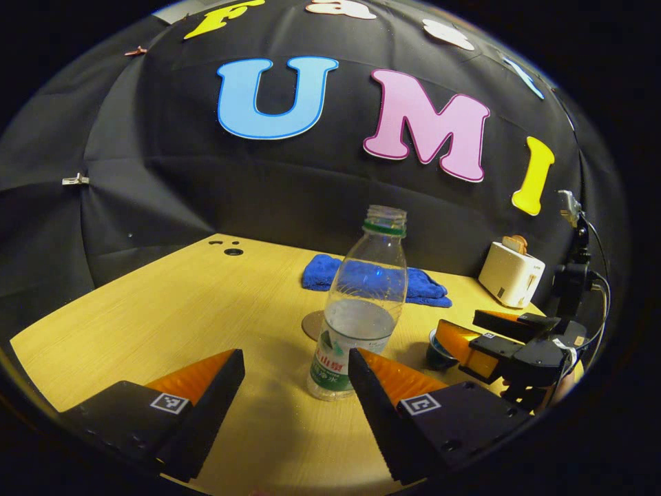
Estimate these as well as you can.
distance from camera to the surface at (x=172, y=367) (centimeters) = 17
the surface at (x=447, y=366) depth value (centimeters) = 25
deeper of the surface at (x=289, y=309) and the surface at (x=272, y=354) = surface at (x=289, y=309)
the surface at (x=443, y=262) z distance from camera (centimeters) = 65
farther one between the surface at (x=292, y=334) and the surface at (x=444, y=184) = surface at (x=444, y=184)
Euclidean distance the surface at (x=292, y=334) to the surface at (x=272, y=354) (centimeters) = 5
